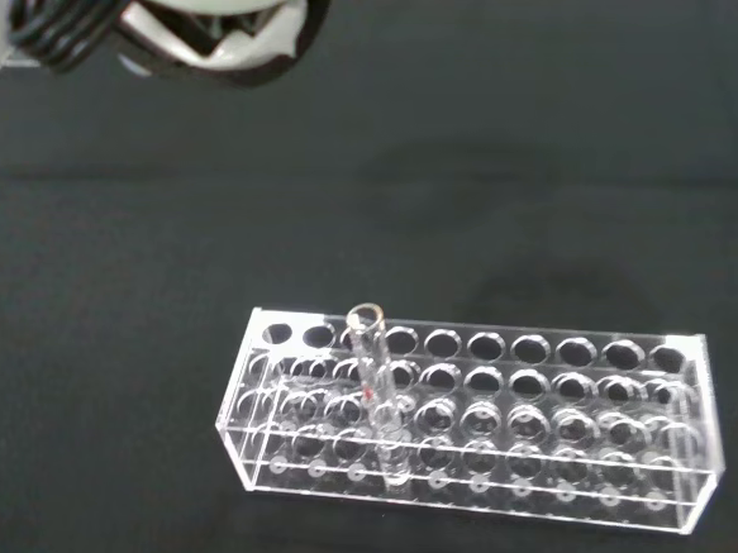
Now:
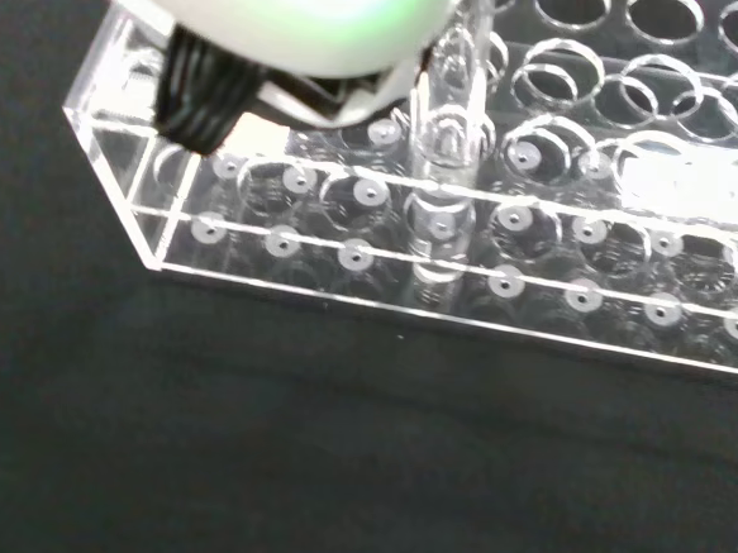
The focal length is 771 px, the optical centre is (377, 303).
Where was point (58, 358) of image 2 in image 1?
[204, 544]
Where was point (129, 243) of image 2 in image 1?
[239, 479]
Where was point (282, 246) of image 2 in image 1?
[317, 471]
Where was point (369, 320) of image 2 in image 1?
[365, 508]
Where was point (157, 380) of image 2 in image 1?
[255, 551]
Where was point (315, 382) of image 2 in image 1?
[339, 545]
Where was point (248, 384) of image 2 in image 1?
[303, 549]
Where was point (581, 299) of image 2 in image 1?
[478, 487]
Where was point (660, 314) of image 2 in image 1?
[520, 491]
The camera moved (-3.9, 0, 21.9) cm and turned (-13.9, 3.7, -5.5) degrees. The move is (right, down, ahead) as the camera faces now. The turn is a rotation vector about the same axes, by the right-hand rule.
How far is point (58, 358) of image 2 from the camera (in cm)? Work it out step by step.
Match in image 1: (204, 544)
Lens distortion: small
Corrected for the turn = (204, 544) rotated by (13.9, -3.7, 5.5) degrees = (146, 333)
Shift in x = 146 − 58 = 88 px
Pixels from centre = 146 − 377 = -231 px
Depth = (focal length × move right − pixels from centre × move ahead) ÷ shift = (771 × (-3.9) − (-231) × 21.9) ÷ 88 = (-3006.9 − (-5058.9)) ÷ 88 = 2052 ÷ 88 = 23.3 cm
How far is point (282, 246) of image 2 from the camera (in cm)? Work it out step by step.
Match in image 1: (317, 471)
Lens distortion: small
Corrected for the turn = (317, 471) rotated by (13.9, -3.7, 5.5) degrees = (262, 273)
Shift in y = 273 − 246 = 27 px
Pixels from centre = 273 − 303 = -30 px
Depth = (focal length × move down − pixels from centre × move ahead) ÷ shift = (771 × 0 − (-30) × 21.9) ÷ 27 = (0 − (-657)) ÷ 27 = 657 ÷ 27 = 24.3 cm
